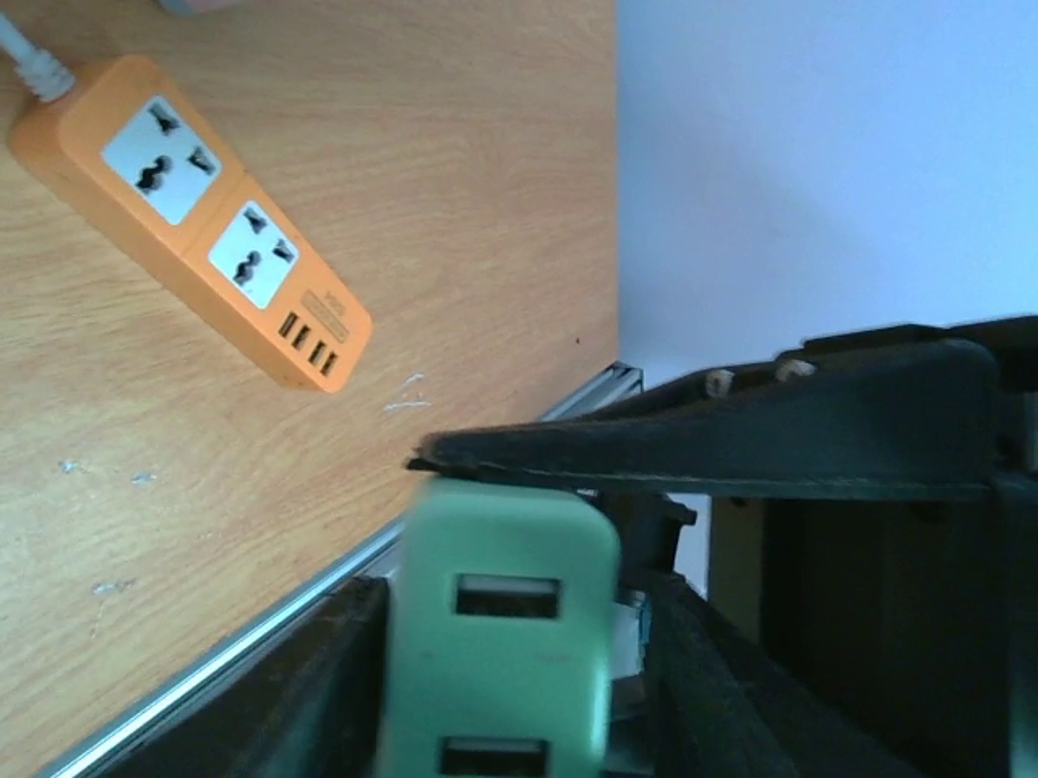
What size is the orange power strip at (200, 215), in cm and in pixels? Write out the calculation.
Real size ≈ 15.8 cm
Edges: (66, 94), (359, 357)
Apparent size = √((359 - 66)² + (357 - 94)²) = 394 px
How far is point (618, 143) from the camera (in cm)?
70.7
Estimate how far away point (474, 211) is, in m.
0.453
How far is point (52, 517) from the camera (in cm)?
23.7
